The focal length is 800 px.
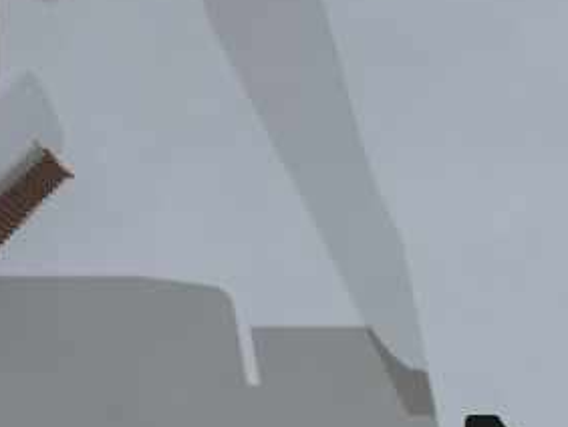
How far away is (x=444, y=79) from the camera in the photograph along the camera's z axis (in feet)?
0.523

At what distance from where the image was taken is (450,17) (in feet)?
0.533

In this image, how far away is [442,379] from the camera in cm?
14.6

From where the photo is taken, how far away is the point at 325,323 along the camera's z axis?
148mm

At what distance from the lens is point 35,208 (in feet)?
0.499

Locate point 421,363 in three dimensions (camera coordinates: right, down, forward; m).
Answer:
(0.025, 0.027, 0.146)

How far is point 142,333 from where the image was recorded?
0.147 meters

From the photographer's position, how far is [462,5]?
0.535 feet

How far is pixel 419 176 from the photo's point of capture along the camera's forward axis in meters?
0.155

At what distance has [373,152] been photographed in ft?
0.511

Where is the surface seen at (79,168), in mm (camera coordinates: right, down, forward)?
(-40, -9, 154)
